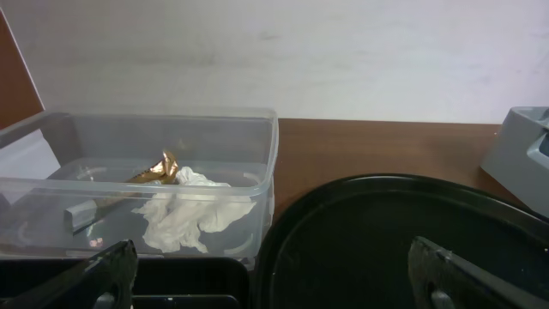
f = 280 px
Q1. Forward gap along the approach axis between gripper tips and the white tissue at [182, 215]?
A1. Something like 17.5cm.

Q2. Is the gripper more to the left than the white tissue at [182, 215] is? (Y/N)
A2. N

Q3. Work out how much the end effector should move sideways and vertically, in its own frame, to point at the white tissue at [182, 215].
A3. Shift 10.2cm to the left and 12.1cm down.

